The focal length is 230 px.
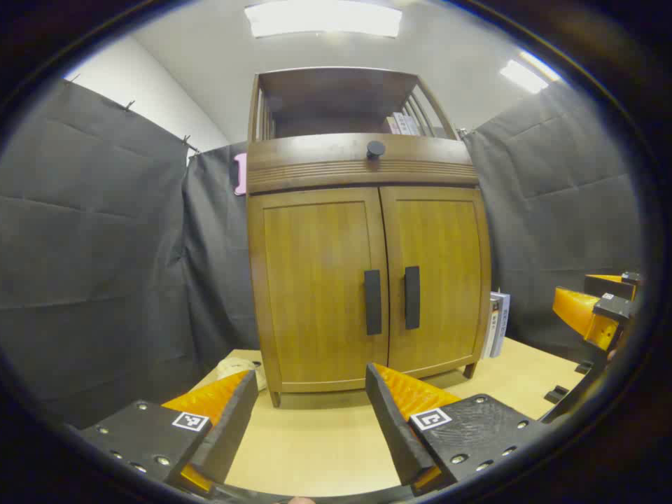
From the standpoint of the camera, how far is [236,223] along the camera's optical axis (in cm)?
121.9

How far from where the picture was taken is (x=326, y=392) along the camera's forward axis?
0.579 metres

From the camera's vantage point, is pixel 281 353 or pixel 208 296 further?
pixel 208 296

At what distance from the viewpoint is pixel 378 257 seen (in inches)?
18.86

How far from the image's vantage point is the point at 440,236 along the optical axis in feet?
1.597

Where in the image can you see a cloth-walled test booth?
[87, 231]

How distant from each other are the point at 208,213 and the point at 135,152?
663 millimetres

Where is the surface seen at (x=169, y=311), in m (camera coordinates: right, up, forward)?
(-0.832, -0.345, 0.866)

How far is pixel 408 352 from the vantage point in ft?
1.535

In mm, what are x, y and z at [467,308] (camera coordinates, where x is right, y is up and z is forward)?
(337, -156, 482)

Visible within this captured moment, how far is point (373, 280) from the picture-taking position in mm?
444

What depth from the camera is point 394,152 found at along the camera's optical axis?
1.628 ft

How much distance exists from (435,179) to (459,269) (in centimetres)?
25.3

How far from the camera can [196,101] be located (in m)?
1.787

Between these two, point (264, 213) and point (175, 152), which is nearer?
point (264, 213)

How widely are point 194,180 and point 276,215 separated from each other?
3.922 feet

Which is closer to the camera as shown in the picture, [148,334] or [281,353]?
[281,353]

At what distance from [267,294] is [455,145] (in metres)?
0.667
